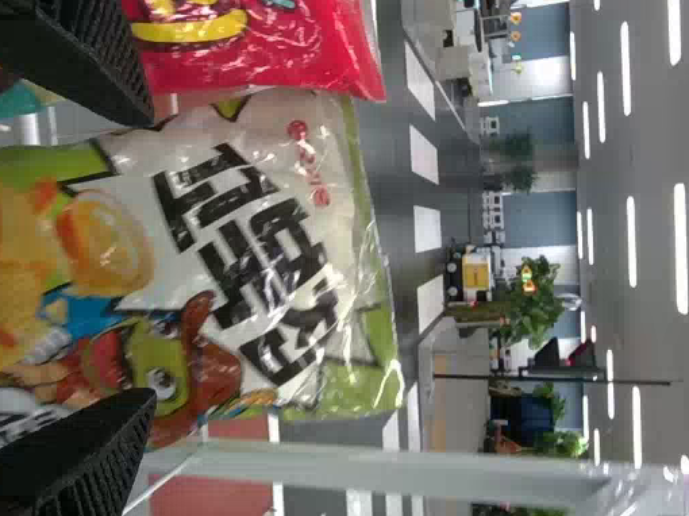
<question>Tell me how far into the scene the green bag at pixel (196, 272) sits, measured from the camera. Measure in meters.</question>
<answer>It's about 0.225 meters away.</answer>
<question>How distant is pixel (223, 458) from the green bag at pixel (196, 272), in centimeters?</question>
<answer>I get 10.7 centimeters.</answer>
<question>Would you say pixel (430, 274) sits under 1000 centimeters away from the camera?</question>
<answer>Yes.</answer>
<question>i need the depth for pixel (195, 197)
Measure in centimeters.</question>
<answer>Looks like 22.7 centimeters.</answer>
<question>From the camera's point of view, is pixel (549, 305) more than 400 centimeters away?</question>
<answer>Yes.</answer>
